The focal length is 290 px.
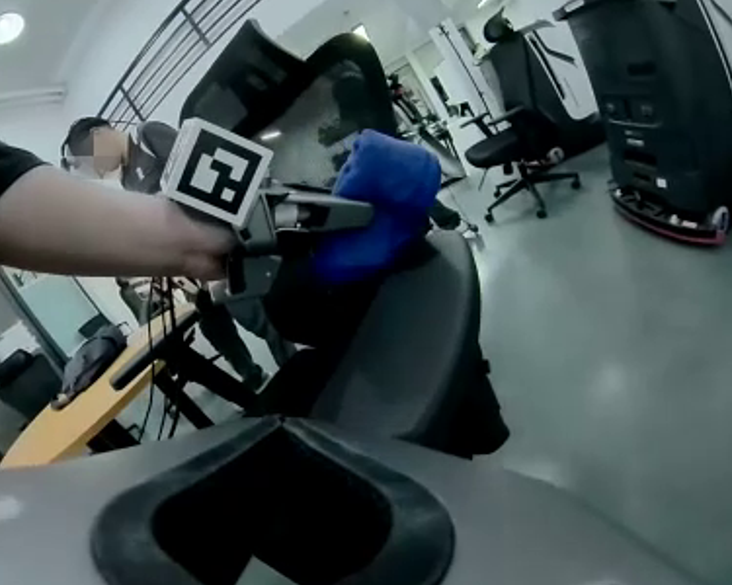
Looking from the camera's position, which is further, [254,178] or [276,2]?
[276,2]

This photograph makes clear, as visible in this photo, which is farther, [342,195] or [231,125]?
[231,125]

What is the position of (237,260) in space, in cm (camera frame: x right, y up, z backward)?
(-11.0, 2.8, -23.7)

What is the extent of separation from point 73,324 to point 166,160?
12.970ft

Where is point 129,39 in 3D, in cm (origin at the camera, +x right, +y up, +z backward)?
(-290.9, 342.1, -228.0)

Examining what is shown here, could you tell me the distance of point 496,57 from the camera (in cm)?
168.2

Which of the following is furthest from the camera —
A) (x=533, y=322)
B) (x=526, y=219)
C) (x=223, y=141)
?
(x=526, y=219)

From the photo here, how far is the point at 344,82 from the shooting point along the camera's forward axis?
404 mm

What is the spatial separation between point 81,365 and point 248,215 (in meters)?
1.01

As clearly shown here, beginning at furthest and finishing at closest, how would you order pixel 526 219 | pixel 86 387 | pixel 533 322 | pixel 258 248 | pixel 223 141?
1. pixel 526 219
2. pixel 533 322
3. pixel 86 387
4. pixel 258 248
5. pixel 223 141

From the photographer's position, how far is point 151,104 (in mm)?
2808

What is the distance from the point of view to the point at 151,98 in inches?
108.55

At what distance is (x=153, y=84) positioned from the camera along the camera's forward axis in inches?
104.68

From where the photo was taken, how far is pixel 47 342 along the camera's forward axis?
8.048 feet

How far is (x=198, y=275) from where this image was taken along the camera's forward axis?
0.756ft

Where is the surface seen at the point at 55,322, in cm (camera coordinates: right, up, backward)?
(-410.8, -51.4, -260.7)

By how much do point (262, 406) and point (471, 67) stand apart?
2.81 meters

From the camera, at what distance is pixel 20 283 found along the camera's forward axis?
223.2 cm

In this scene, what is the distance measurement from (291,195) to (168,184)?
0.328ft

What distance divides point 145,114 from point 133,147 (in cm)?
342.1

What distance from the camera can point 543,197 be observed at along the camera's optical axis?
74.48 inches

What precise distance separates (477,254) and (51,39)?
600.3 cm
